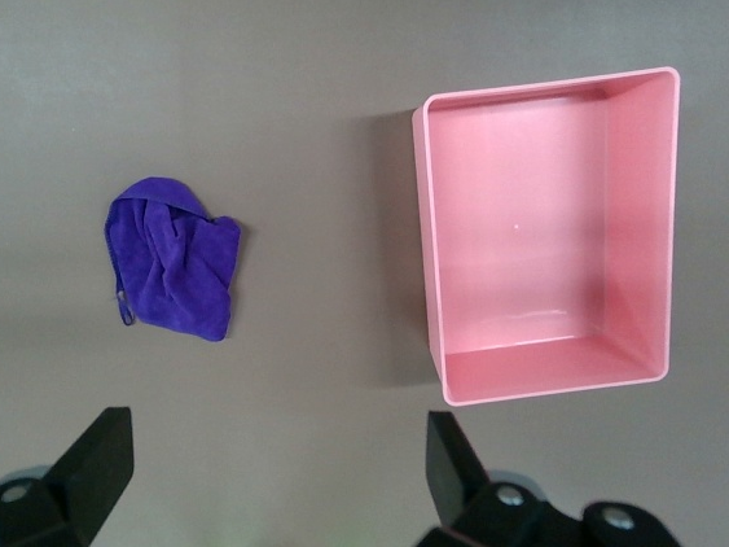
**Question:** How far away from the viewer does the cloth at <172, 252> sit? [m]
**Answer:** 0.55m

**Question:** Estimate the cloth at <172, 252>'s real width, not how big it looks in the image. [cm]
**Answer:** 15cm

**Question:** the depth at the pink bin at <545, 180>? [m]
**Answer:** 0.57m

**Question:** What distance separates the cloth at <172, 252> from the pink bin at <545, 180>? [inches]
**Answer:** 17in

